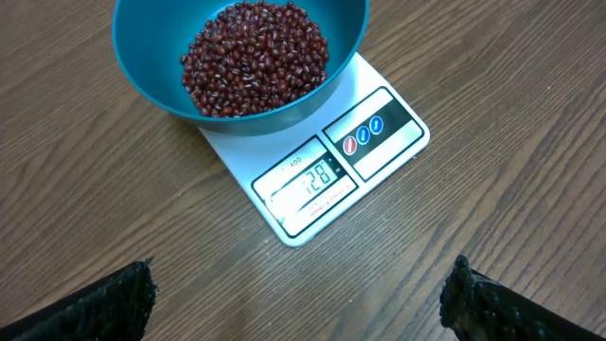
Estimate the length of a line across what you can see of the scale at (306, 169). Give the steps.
Physical span ≈ 15.1 cm
Edges: (245, 191), (388, 84)
Span in the image = √((388 - 245)² + (191 - 84)²) = 179 px
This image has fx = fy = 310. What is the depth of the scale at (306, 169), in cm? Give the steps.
Distance = focal length · physical span / span in the image = 310 · 15.1 / 179 = 26.2 cm
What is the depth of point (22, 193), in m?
0.275
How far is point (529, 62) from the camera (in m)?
0.286
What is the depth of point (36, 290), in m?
0.248
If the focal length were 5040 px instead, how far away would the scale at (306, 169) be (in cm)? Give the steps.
Distance = focal length · physical span / span in the image = 5040 · 15.1 / 179 = 425.2 cm
